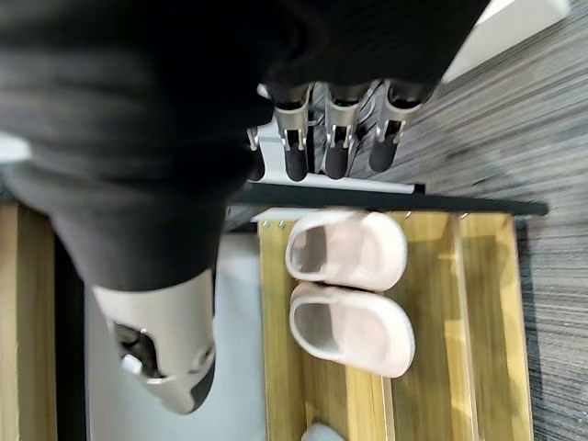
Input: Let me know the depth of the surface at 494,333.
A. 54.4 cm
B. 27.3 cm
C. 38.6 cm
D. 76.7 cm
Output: A.
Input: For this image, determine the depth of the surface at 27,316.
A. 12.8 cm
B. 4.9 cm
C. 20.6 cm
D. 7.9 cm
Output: C.
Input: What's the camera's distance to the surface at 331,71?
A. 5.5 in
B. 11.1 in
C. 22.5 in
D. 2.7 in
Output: D.
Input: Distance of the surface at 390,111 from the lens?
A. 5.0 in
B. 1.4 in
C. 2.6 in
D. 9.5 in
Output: A.
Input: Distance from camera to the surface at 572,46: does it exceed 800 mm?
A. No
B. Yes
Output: A.
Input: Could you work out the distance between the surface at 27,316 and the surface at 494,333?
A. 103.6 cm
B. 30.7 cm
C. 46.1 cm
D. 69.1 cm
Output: D.
